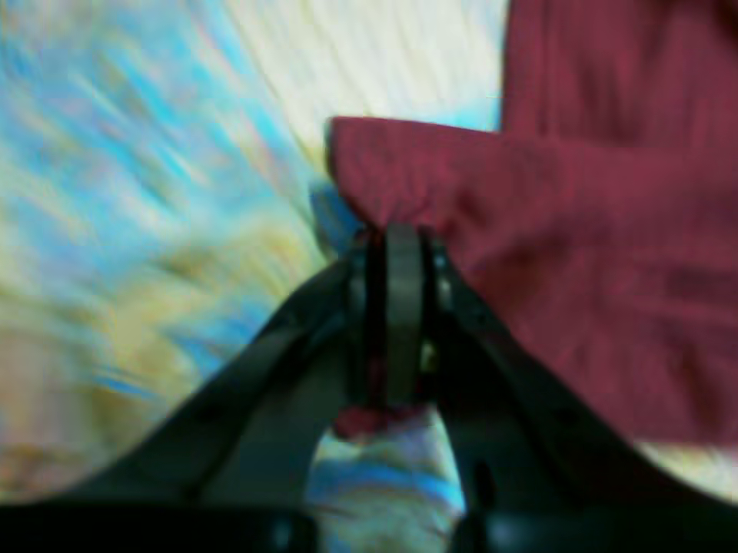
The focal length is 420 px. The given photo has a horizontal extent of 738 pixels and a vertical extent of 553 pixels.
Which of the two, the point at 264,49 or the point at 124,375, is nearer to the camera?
the point at 124,375

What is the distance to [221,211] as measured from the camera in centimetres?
14.1

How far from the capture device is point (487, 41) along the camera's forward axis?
160 millimetres

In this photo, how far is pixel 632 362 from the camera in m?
0.125

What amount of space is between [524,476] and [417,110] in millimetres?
128

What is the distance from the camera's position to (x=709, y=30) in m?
0.157

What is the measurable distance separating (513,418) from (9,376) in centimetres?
13.9

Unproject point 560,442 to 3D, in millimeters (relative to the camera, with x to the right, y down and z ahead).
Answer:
(27, 23, 56)

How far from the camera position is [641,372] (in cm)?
12.5

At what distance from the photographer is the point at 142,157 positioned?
0.482 ft

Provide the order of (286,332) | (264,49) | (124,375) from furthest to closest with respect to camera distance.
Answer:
(264,49) → (124,375) → (286,332)

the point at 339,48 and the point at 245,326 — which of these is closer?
the point at 245,326

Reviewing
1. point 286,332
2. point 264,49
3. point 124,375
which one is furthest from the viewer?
point 264,49

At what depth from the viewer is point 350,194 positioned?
136mm

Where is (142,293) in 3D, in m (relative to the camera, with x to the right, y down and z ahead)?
(-0.069, 0.005, 0.132)

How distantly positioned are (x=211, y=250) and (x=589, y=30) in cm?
16.4

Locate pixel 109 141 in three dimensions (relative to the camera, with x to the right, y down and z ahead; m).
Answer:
(-0.088, -0.046, 0.149)

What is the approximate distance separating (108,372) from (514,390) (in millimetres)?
115

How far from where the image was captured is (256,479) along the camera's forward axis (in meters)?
0.064

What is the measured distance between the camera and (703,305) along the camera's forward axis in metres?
0.128

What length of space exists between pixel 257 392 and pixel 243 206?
8.9 centimetres

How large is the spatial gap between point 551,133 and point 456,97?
3.7cm
